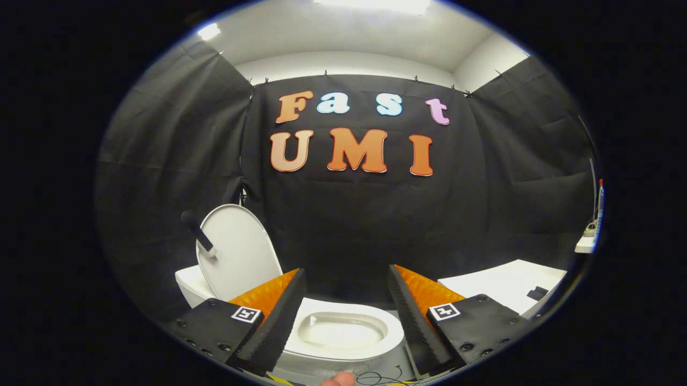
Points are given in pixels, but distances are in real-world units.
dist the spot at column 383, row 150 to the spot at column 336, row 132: 33.3 centimeters
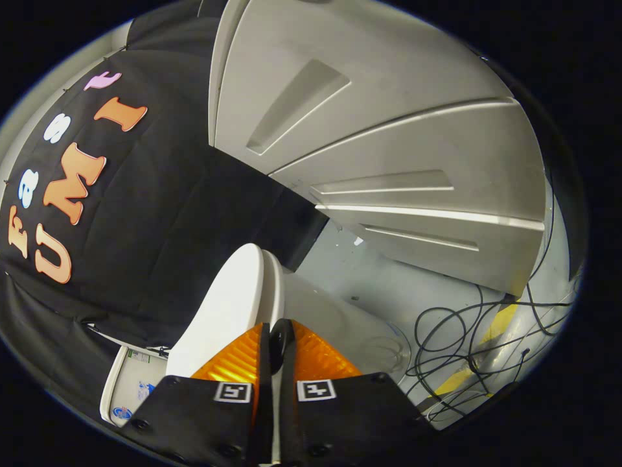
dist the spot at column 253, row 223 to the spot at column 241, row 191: 18.9 centimeters
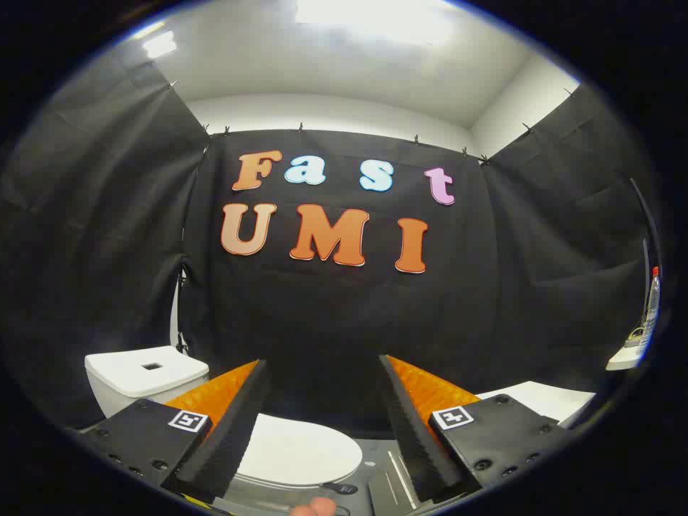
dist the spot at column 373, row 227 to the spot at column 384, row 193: 23.8 centimeters
